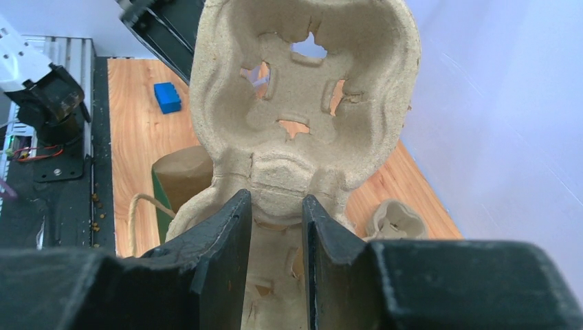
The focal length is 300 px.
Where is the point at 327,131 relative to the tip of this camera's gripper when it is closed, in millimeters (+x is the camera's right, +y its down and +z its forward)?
(29, -36, 23)

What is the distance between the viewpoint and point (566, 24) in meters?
0.481

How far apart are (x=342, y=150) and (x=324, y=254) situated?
0.302 feet

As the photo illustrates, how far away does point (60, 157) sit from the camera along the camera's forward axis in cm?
52.3

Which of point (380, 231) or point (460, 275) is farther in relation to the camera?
point (380, 231)

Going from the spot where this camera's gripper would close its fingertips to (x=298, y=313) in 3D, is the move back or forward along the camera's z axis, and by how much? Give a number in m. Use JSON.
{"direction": "forward", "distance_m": 0.024}

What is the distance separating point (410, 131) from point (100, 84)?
2.512ft

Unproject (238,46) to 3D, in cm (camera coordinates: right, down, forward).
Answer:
(-2.4, -5.7, 14.4)

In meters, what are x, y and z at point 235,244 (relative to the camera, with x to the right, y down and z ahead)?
(-0.018, 0.028, 0.101)

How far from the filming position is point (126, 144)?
0.583 metres

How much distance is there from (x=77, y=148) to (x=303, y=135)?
1.787 feet

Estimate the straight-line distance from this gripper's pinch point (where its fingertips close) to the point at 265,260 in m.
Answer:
0.041

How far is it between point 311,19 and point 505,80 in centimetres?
59.4

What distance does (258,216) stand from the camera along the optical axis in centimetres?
15.1

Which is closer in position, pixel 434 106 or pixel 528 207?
pixel 528 207

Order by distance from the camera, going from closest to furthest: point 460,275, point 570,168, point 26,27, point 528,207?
point 460,275, point 570,168, point 528,207, point 26,27

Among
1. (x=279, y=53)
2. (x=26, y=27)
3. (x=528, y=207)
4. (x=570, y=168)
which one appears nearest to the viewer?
(x=279, y=53)

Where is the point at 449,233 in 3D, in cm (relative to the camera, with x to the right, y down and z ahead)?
(37.2, 16.2, 67.8)

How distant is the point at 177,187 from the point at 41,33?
700 millimetres

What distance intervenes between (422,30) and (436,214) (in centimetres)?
44.9

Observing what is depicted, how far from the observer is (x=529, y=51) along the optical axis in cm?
52.9

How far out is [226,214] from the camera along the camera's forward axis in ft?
0.363

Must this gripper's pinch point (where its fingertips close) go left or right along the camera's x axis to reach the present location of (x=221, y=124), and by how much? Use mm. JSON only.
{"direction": "left", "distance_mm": 27}

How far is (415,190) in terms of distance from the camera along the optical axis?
0.729m

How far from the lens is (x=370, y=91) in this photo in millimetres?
143

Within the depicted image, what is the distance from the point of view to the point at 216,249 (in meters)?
0.079

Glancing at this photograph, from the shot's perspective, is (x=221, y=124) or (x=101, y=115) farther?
(x=101, y=115)
